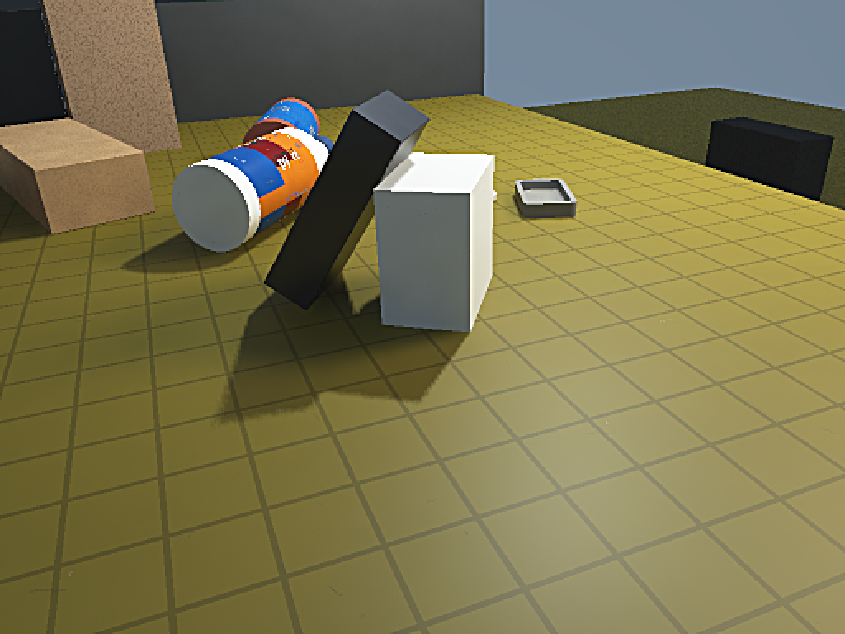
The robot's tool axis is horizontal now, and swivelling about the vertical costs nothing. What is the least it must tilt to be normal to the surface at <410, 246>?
0°

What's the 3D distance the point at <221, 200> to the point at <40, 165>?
17.9 cm

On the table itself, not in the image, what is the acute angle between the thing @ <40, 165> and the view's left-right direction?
51°

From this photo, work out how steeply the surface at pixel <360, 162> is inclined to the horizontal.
90°

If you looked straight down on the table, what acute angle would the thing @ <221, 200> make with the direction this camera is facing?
20°

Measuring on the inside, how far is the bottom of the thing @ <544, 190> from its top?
0.8 cm

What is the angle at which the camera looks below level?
27°

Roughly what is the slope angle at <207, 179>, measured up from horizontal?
90°

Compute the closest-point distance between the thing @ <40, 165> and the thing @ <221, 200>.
8.1 cm

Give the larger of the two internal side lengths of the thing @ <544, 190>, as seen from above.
6.4 cm

